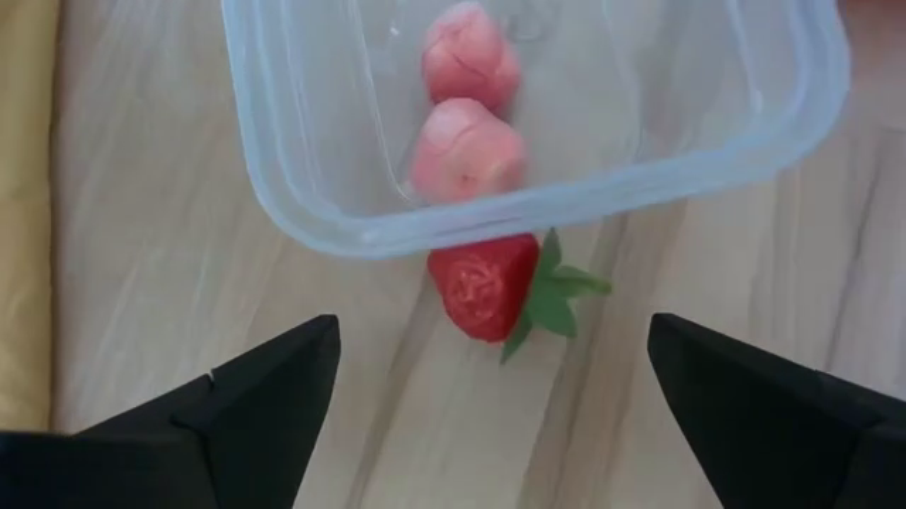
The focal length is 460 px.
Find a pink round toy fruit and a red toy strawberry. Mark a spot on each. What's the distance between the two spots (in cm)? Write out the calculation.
Pink round toy fruit: pixel (470, 62), depth ≈ 12.2 cm
Red toy strawberry: pixel (507, 287), depth ≈ 11.3 cm
Offset across the image ≈ 6.0 cm
Depth offset = 12.2 - 11.3 = 0.9 cm
Straight-line distance = √(offset across the image² + depth offset²) = √(6.0² + 0.9²) = 6.1 cm
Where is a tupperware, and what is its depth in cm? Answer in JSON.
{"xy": [684, 91], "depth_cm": 14.5}
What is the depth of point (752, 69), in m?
0.144
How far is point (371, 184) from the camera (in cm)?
14.8
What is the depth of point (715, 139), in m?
0.142
